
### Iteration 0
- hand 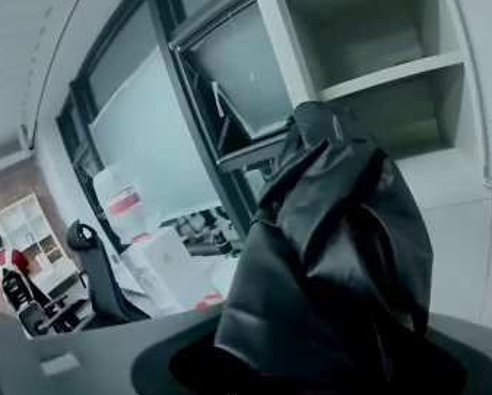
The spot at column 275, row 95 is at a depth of 1.3 metres.
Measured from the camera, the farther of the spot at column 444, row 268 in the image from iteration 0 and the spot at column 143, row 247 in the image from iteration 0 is the spot at column 143, row 247 in the image from iteration 0.

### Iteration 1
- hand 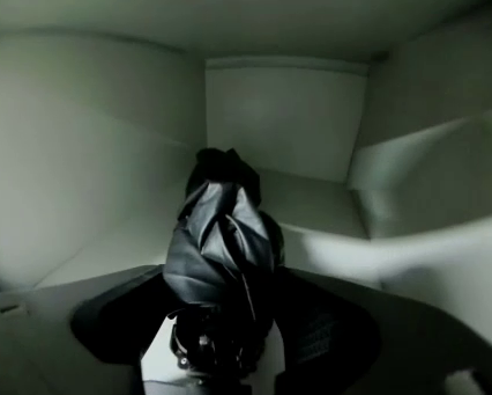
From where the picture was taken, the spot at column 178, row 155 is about 0.3 metres away.

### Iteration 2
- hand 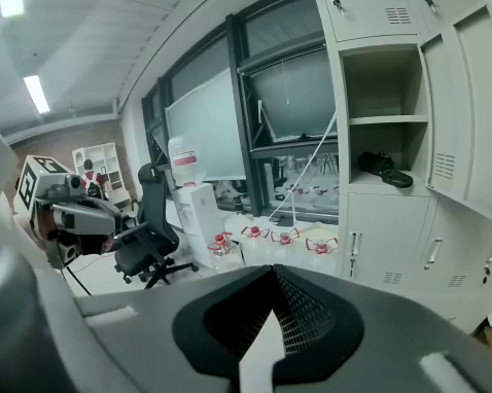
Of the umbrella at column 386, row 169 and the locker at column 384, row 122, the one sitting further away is the umbrella.
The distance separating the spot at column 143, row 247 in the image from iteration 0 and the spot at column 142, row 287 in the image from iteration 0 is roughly 0.4 metres.
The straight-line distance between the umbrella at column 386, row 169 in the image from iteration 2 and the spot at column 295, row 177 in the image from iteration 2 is 1.1 metres.
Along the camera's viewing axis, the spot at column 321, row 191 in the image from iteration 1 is 0.3 metres out.
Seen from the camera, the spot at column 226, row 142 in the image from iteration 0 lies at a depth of 1.5 metres.
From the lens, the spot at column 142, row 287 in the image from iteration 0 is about 1.4 metres away.
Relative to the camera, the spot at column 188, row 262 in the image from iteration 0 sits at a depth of 1.4 metres.
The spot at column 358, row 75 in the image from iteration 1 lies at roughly 0.2 metres from the camera.
